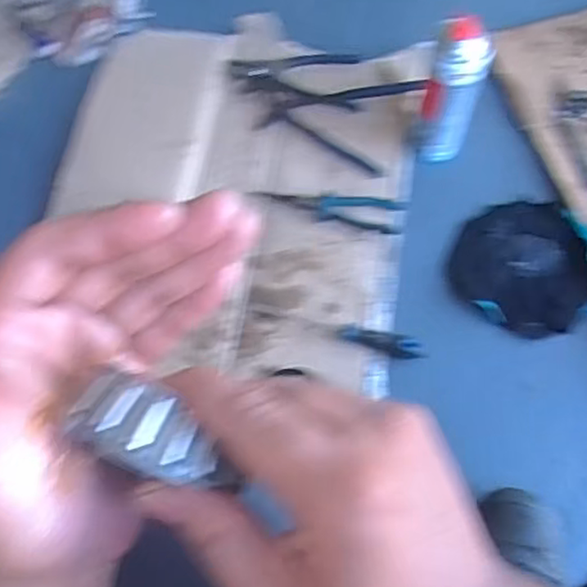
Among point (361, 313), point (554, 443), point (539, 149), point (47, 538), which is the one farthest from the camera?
point (539, 149)

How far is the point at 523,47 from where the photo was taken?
1010 millimetres

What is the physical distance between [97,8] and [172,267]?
36.80 inches

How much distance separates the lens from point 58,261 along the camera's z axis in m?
0.23

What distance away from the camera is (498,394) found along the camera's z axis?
0.79 meters

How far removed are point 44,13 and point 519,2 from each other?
0.96 metres

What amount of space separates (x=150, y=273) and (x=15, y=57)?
3.087 feet

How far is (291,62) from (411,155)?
0.24 m

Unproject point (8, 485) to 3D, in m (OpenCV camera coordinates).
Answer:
(-0.084, 0.057, 0.196)

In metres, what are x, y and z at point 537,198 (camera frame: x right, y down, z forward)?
(0.333, -0.130, 0.884)

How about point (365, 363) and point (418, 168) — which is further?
point (418, 168)

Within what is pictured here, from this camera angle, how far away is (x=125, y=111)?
3.171 feet

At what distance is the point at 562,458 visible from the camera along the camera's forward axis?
748 millimetres

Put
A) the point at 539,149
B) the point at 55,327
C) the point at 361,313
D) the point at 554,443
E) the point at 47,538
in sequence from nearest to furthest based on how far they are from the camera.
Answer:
the point at 47,538
the point at 55,327
the point at 554,443
the point at 361,313
the point at 539,149

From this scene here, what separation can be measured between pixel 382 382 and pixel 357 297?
0.12m

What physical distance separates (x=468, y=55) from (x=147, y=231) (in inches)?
25.52

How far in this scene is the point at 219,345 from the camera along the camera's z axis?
0.83m

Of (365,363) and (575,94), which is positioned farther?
(575,94)

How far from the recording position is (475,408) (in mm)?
785

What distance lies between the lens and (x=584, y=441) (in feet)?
2.46

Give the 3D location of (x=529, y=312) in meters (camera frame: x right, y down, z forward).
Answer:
(0.299, 0.024, 0.816)

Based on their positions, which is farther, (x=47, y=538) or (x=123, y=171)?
(x=123, y=171)

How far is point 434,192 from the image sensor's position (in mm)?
904
